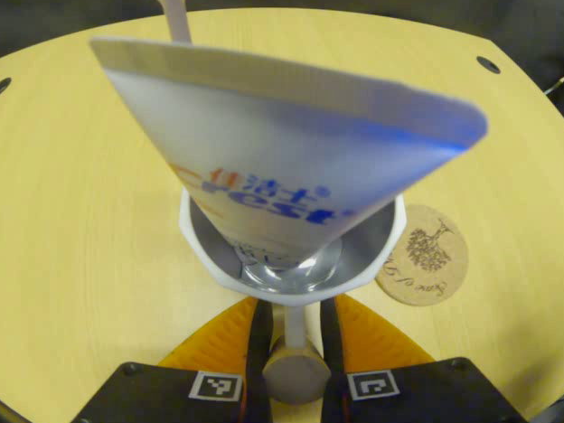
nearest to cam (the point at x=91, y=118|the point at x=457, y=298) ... The point at x=457, y=298.
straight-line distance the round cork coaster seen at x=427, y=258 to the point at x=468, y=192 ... 4.4 in.
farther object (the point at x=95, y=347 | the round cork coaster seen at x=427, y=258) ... The round cork coaster seen at x=427, y=258.
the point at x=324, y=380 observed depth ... 3.1 in.
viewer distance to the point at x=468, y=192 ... 11.0 in.
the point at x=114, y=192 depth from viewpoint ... 9.5 in.
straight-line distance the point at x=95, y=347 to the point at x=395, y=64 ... 21.6 in.
